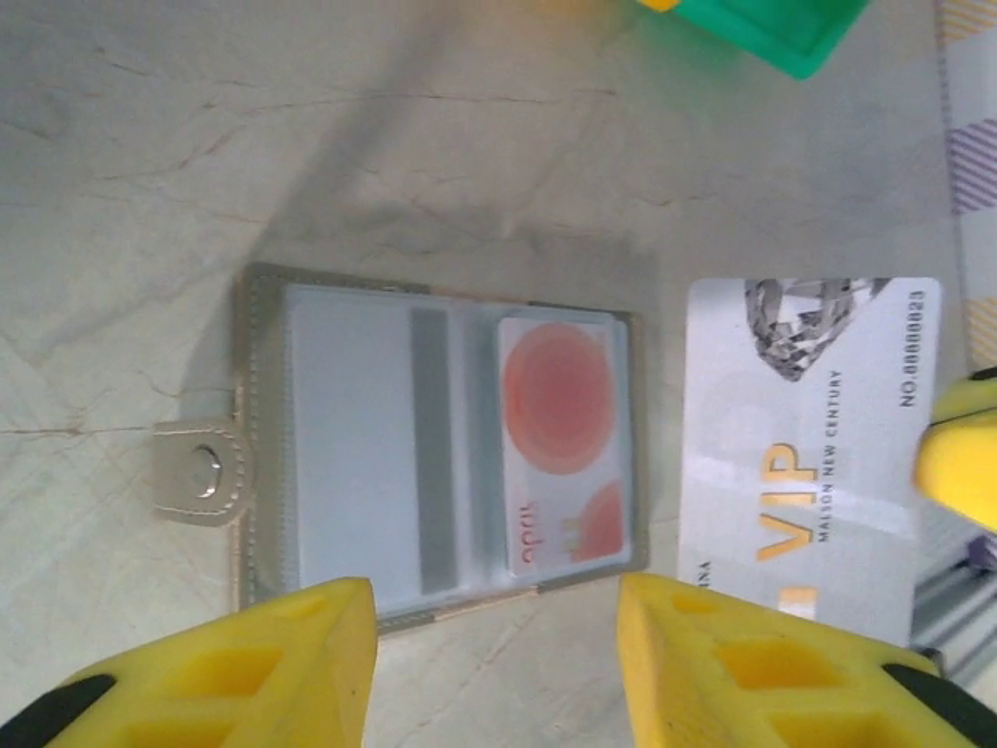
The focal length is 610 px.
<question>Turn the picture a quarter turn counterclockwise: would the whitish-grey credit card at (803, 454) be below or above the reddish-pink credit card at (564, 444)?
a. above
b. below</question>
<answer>a</answer>
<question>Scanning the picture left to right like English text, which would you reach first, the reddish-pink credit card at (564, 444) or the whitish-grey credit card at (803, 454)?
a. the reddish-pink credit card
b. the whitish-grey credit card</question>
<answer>a</answer>
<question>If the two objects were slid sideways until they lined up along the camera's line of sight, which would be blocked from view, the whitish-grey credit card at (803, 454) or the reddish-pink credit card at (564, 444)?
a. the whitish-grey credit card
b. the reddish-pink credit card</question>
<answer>b</answer>
